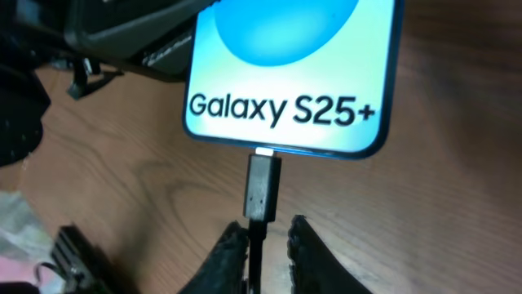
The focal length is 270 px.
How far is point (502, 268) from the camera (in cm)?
18.7
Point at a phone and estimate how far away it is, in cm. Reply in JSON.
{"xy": [290, 81], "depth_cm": 8.2}
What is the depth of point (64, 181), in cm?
56.9
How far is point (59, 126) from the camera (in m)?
0.641
